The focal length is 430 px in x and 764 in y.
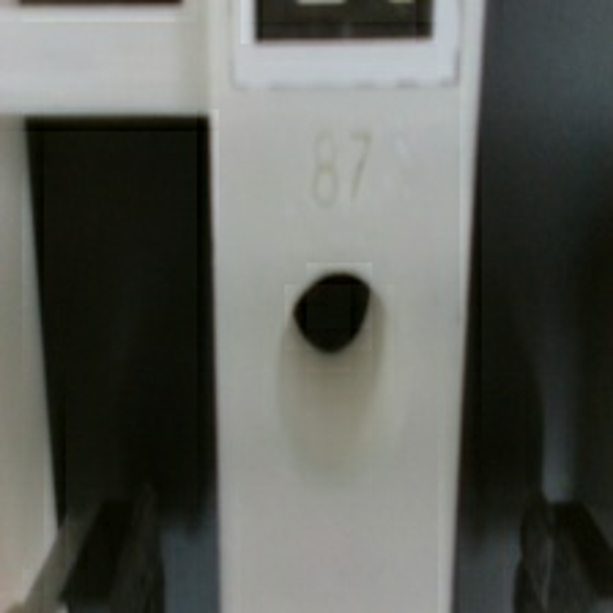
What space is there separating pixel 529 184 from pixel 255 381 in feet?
0.19

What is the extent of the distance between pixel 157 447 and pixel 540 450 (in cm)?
7.8

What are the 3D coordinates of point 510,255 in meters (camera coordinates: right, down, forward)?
(0.038, -0.005, 0.083)

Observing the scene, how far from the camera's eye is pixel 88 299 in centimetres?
8.4

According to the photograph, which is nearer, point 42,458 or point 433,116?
point 433,116

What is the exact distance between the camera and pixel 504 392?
0.283ft

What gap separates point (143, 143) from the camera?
0.08 m

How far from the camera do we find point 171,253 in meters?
0.08

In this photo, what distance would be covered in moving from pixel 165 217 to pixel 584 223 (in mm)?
79

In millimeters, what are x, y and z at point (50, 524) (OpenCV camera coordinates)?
(-54, 26, 89)

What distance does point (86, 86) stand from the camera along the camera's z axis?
0.06 m

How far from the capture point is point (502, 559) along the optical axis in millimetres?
91

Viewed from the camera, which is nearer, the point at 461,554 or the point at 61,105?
the point at 61,105

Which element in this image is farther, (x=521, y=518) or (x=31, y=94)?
(x=521, y=518)

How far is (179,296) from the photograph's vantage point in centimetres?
8.4

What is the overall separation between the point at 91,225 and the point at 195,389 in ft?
0.09

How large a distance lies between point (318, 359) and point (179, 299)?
0.03 meters

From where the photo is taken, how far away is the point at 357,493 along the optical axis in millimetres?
59

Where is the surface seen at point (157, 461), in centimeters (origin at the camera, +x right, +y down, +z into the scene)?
(-3.1, 1.8, 8.8)

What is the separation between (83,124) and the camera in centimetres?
7.9
